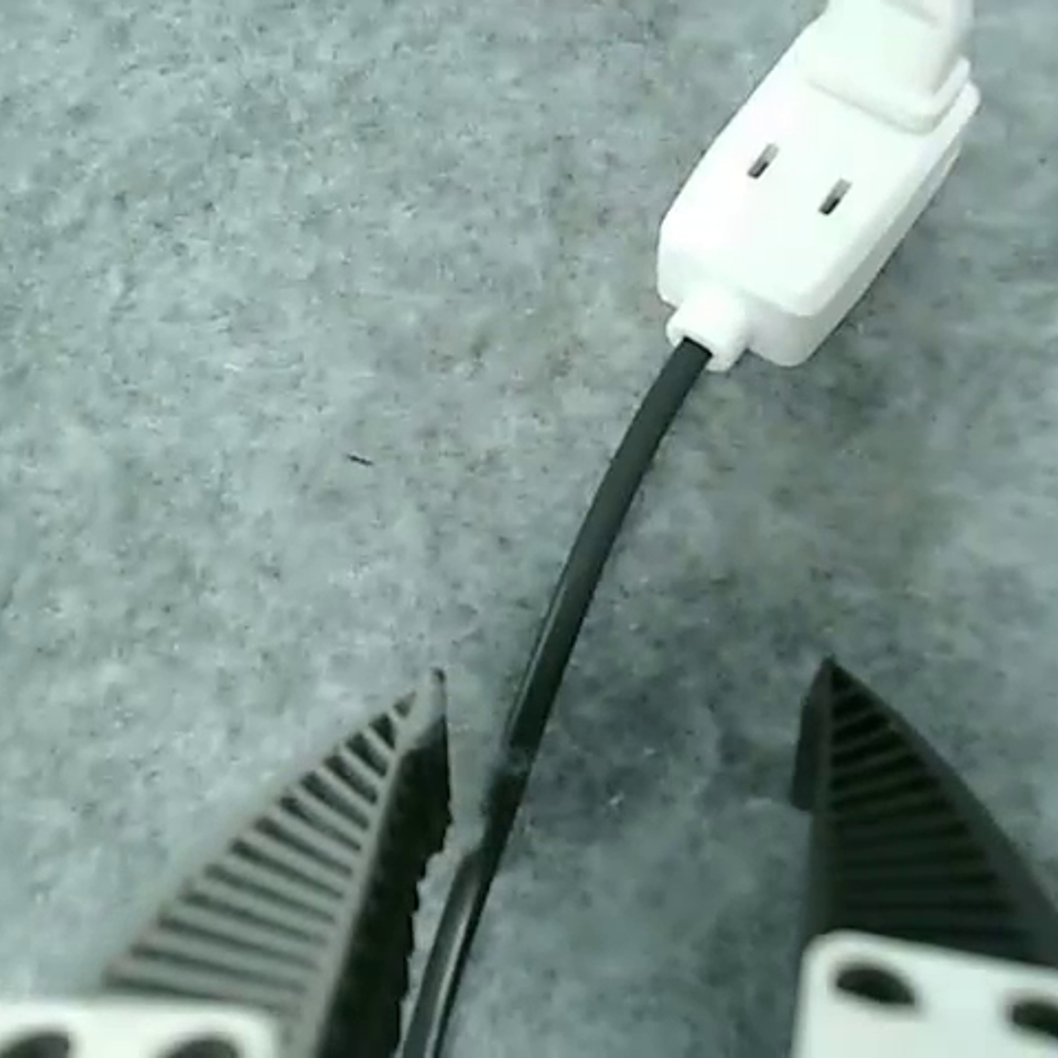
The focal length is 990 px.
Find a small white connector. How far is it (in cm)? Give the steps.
Position in the image: (805, 197)
Endpoints: (739, 111), (906, 233)
Apparent size = sqrt((906 - 739)^2 + (233 - 111)^2) = 207 px
Real size: about 3.0 cm
Depth = focal length * real size / apparent size = 990 * 3.0 / 207 = 14.3 cm
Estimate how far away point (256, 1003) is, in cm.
7.6
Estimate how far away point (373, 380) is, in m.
0.17
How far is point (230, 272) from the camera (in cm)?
17.7
